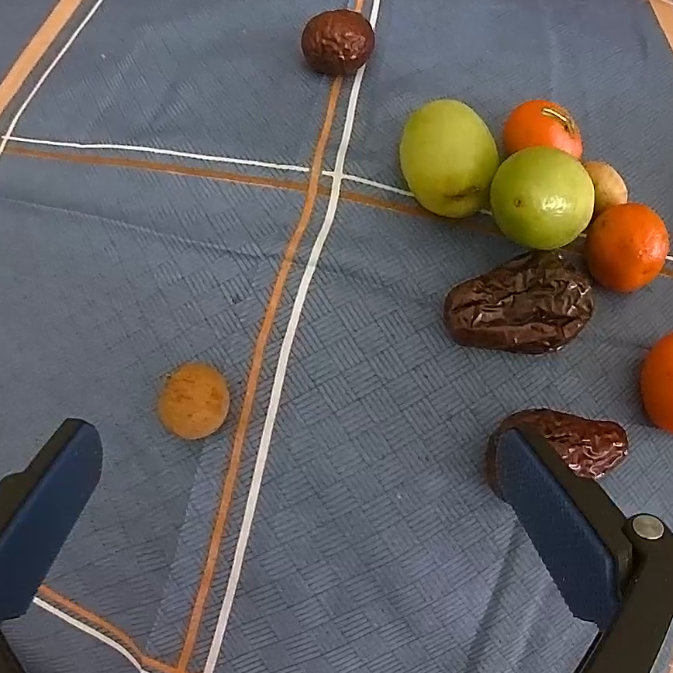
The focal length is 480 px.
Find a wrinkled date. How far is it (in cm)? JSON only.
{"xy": [574, 443], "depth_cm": 12.3}
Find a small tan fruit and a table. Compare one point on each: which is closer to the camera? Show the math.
Small tan fruit: at (194, 401), depth ≈ 15.0 cm
Table: at (101, 234), depth ≈ 19.9 cm
Compare the depths: 15.0 < 19.9
Answer: small tan fruit
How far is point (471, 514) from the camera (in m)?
0.141
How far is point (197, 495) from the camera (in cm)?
15.5
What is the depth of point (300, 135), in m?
0.204
